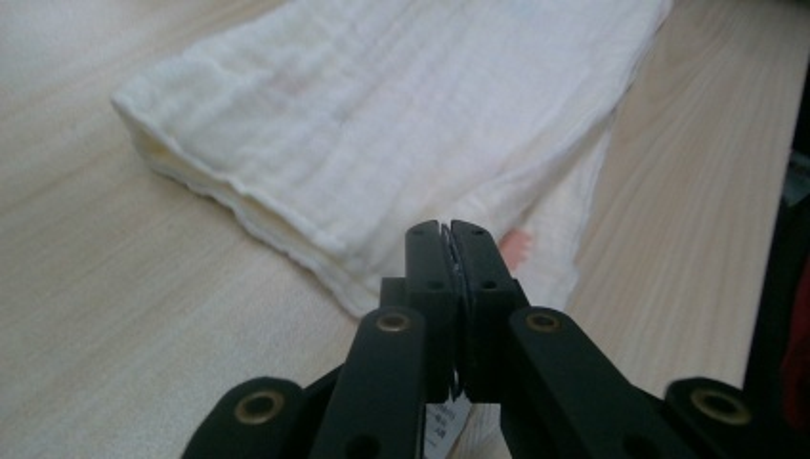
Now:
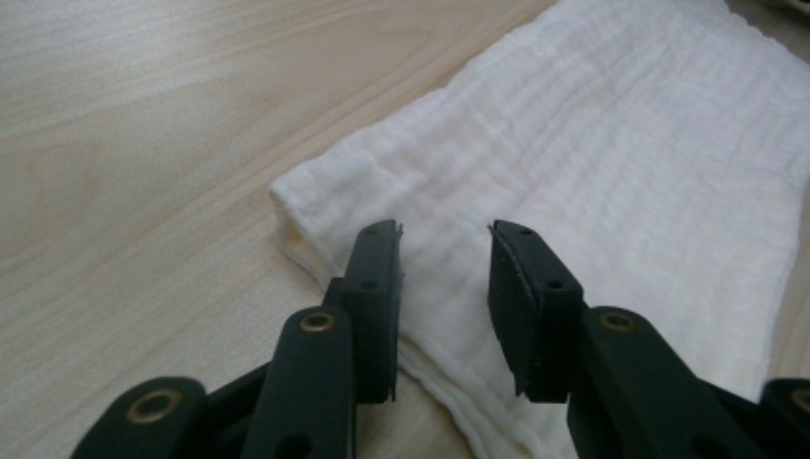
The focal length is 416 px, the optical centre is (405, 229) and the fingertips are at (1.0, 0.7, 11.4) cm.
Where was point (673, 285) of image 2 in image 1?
[513, 153]
